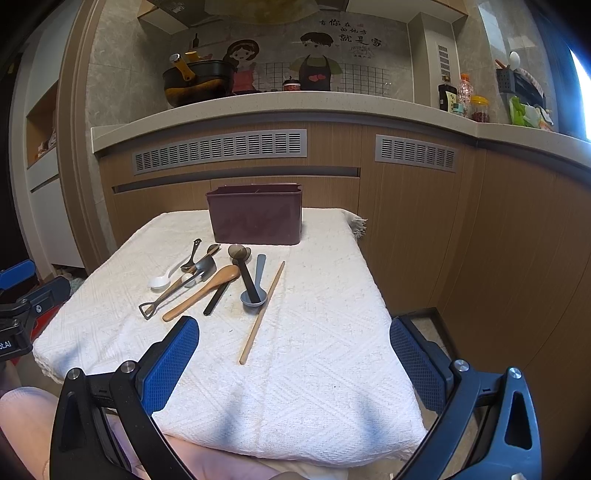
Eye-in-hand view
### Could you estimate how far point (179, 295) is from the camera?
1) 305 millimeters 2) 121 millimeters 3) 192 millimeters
1)

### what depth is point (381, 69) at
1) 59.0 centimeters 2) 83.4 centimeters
2)

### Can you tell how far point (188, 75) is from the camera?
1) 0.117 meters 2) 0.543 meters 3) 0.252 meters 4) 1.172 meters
2)

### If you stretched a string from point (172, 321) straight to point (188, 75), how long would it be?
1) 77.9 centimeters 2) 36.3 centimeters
1)

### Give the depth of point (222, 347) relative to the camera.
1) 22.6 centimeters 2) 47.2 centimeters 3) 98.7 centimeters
1)

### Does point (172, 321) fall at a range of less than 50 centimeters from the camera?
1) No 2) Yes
2)

